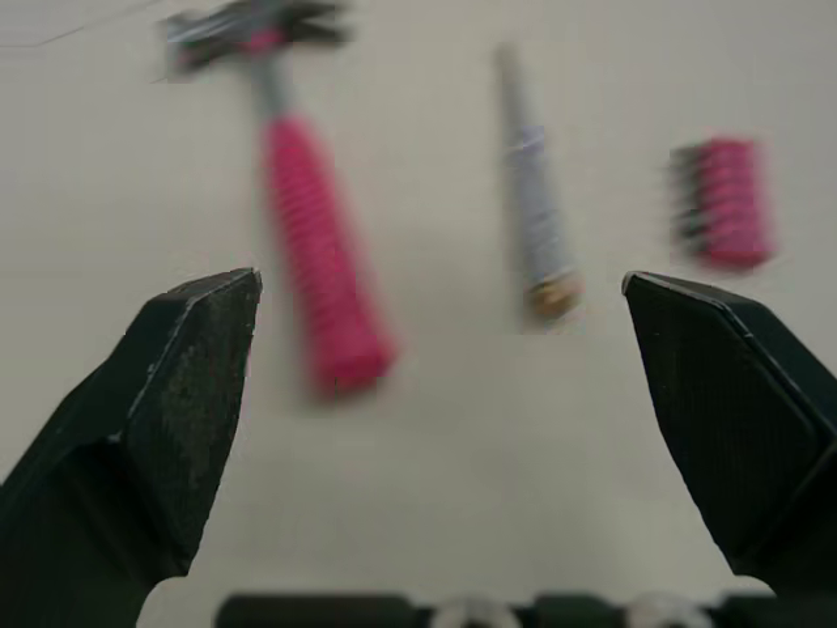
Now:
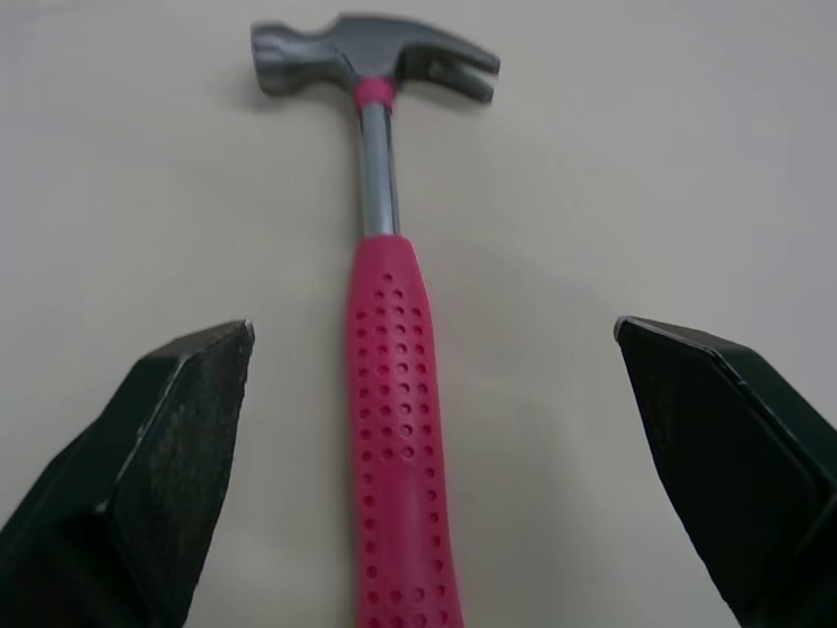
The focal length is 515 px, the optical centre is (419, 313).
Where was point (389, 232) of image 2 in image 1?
moved
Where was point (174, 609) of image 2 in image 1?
on the gripper
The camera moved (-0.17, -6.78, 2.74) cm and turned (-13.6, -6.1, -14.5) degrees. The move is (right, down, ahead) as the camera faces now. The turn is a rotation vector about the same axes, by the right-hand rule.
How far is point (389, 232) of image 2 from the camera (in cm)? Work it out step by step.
Same point in image 1: it moved, so can't triangulate
Estimated depth: about 14.2 cm
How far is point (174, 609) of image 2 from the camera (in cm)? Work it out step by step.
Same point in image 1: it moves with the camera, so can't triangulate
Estimated depth: about 6.4 cm
